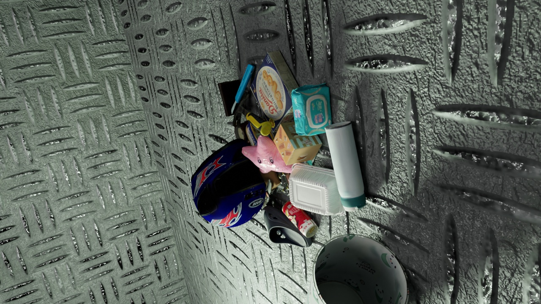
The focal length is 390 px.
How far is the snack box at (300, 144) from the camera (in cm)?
110.0
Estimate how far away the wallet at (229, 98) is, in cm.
139.7
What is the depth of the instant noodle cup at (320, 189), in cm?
109.0
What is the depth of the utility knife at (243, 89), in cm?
133.3
